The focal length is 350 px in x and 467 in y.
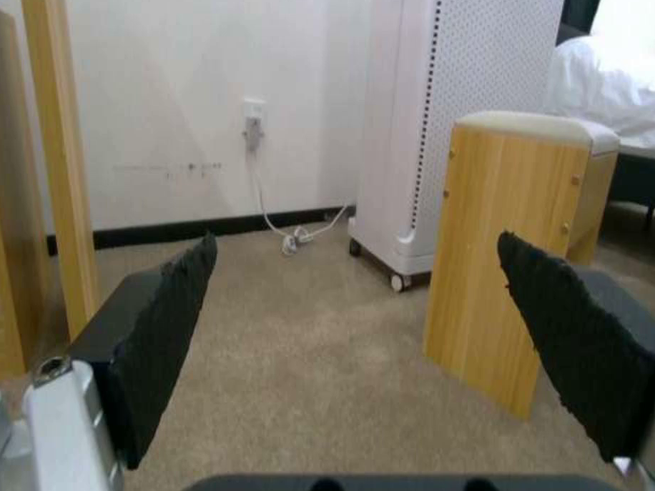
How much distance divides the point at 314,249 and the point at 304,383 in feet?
1.937

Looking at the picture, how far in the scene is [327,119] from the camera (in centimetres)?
140.7

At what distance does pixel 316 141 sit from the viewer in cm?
140.4

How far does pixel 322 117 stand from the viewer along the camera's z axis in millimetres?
1395

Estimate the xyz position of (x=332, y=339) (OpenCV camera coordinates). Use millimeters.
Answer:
(13, 166, 822)

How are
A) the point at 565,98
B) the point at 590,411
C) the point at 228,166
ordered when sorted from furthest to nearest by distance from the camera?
the point at 565,98 > the point at 228,166 > the point at 590,411

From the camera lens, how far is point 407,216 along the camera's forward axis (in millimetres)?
966

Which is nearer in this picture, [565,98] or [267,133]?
[267,133]

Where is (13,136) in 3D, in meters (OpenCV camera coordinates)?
(-0.599, -0.157, 0.665)

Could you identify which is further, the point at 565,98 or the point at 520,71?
the point at 565,98

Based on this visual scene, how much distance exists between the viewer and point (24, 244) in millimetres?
666

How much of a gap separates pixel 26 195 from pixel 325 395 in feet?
2.222

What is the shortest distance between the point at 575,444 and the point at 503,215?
1.121 ft

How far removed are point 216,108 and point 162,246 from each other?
395 millimetres

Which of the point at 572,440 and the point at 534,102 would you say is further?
the point at 534,102

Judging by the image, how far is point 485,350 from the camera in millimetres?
684

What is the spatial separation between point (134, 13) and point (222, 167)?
0.423 m

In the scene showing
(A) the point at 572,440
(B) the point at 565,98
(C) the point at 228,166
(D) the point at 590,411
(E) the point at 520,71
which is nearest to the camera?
(D) the point at 590,411

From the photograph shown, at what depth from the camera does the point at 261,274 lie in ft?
3.466

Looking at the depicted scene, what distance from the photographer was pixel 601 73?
5.023 feet

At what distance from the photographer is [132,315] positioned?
0.078 metres

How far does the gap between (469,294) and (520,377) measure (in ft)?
0.478

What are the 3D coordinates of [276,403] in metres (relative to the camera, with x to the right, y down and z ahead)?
(-0.094, 0.220, 0.643)
